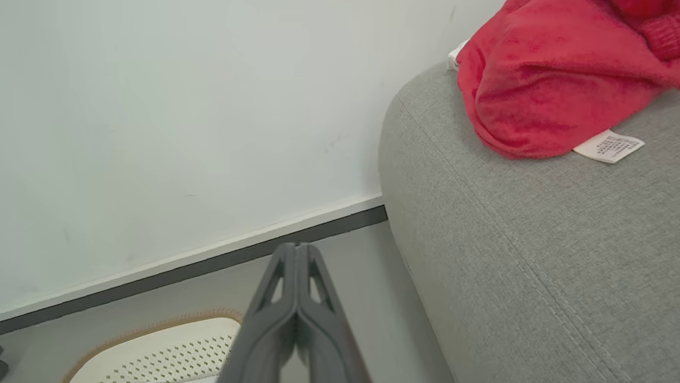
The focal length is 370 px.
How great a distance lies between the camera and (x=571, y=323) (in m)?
0.200

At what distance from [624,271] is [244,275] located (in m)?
0.670

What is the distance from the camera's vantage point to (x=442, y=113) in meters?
0.382

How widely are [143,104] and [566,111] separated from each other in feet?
1.861

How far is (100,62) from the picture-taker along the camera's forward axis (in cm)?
53.2

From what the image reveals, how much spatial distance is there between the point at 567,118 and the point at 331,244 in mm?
551

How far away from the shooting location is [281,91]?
602 millimetres

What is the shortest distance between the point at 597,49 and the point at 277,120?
46.4 cm

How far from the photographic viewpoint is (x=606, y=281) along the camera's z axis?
19.9 centimetres

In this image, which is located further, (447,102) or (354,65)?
(354,65)

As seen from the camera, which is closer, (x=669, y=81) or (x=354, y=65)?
(x=669, y=81)

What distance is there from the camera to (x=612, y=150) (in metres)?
0.249

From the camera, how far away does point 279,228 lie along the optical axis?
0.741 m

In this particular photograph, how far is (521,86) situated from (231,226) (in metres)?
0.597

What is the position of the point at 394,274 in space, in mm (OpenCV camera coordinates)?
(97, 149, 662)

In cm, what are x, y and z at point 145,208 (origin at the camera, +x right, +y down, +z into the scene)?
(-37.6, 3.0, 67.4)

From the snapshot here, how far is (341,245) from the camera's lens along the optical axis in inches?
29.65

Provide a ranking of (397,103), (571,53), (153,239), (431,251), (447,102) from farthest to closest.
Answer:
(153,239), (397,103), (447,102), (431,251), (571,53)

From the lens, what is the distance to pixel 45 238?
26.46 inches

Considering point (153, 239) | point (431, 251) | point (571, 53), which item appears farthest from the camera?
point (153, 239)

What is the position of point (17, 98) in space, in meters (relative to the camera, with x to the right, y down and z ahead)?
(-0.505, -0.150, 0.533)

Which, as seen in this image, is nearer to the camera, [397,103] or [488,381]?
[488,381]

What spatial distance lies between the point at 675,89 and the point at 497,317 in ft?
0.641
